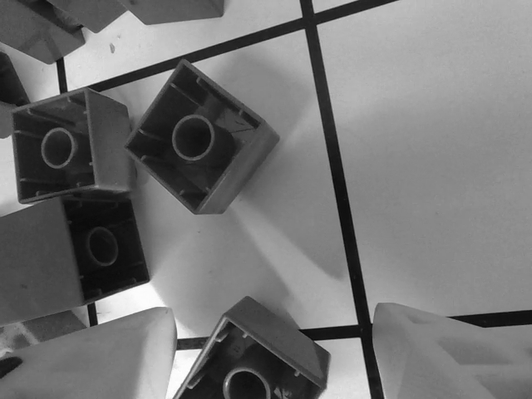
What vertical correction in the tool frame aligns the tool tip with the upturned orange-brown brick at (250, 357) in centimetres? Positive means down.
+0.9
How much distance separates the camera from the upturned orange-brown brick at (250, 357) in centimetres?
9.3
